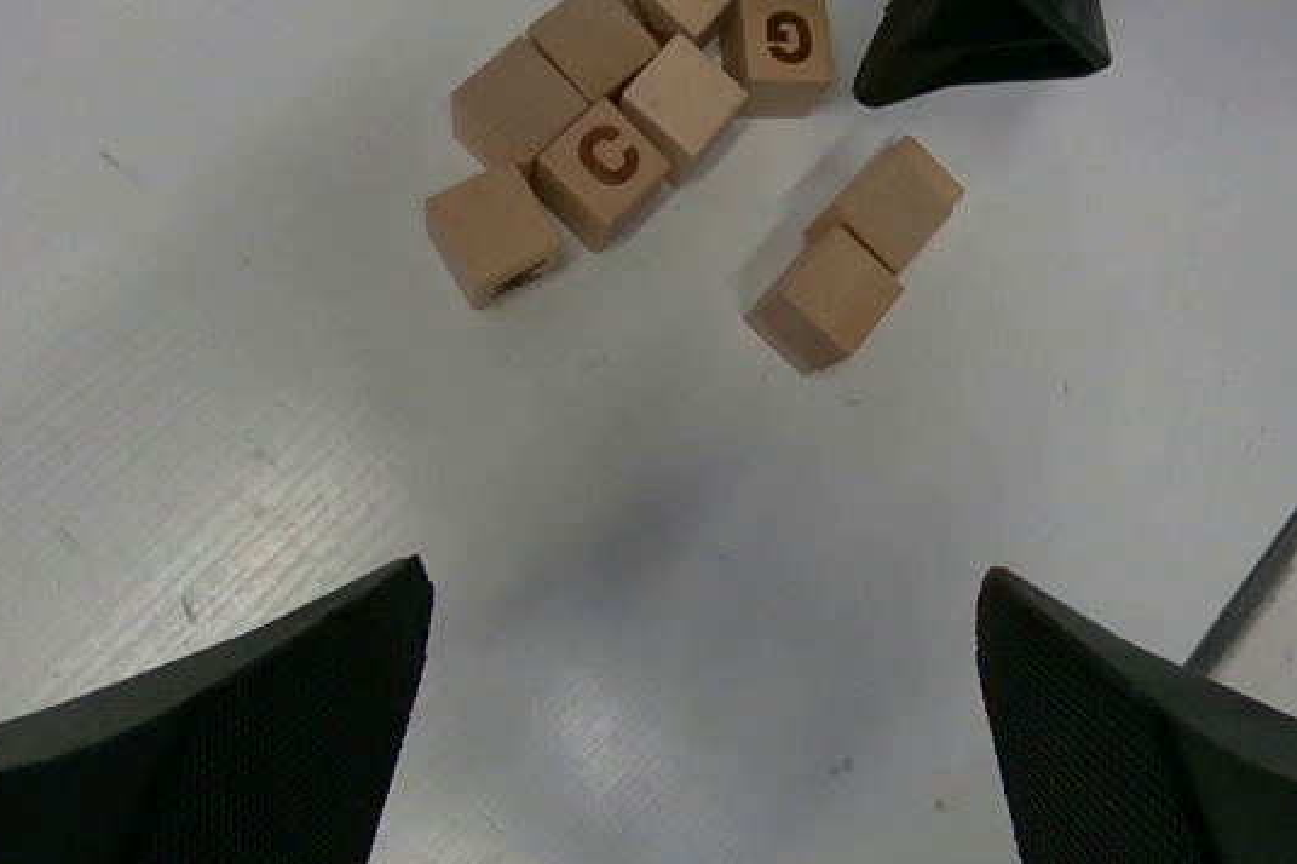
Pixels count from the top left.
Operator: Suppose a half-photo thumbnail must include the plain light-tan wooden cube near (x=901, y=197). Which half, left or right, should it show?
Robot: right
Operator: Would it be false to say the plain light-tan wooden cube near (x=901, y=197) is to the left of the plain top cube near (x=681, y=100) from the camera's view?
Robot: yes
